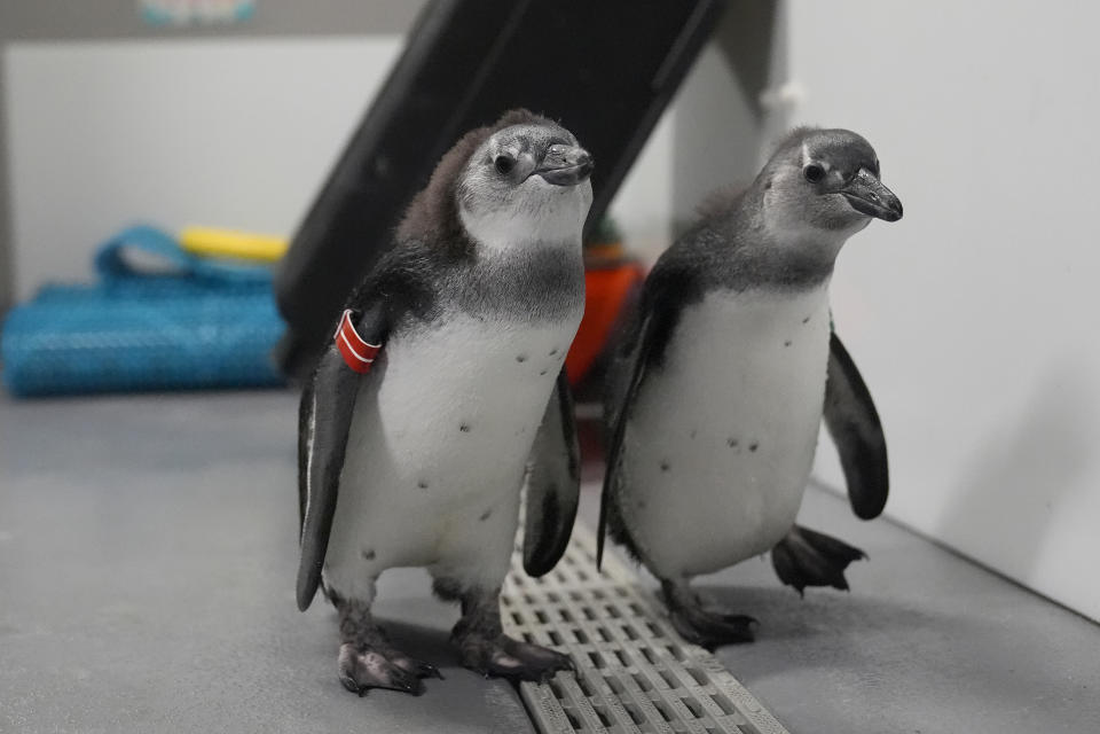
Please work out how wide the penguin chick near <454, 404> is.
18.3 centimetres

From where this photo was taken, how far away is the penguin chick near <454, 404>?
117.9 centimetres

What's your best estimate of how long the penguin chick near <454, 404> is?
41.0 centimetres

